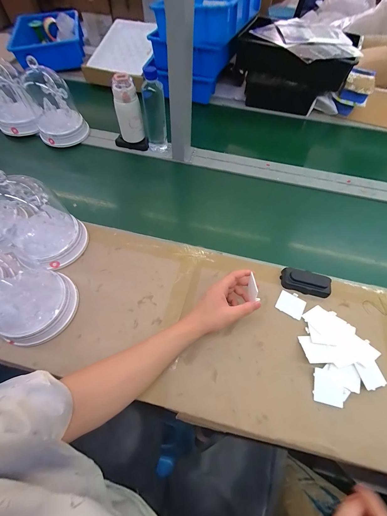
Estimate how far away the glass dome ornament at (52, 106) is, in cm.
68.3
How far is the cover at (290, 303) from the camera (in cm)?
49.2
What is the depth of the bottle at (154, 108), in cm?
65.0
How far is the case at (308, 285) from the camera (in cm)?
50.9
